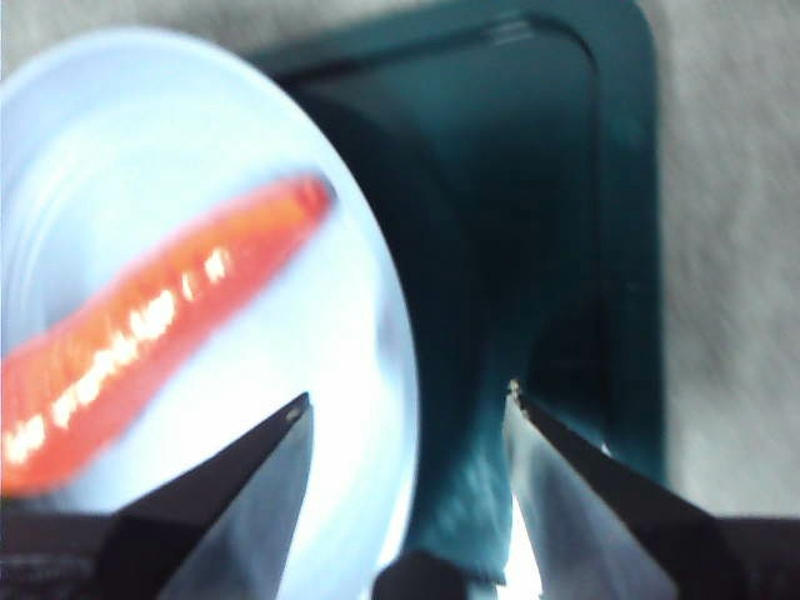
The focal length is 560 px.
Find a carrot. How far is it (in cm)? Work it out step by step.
Location: (150, 364)
Endpoints: (114, 279), (184, 361)
Size in the image = √((184 − 114)² + (361 − 279)²) = 108 px
Actual size ≈ 3.1 cm
Distance = focal length × actual size ÷ size in the image = 560 × 3.1 ÷ 108 = 16.1 cm
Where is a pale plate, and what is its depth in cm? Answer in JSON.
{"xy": [336, 301], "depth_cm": 15.8}
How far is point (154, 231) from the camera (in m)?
0.185
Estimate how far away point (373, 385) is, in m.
0.154
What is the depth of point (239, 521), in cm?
8.7
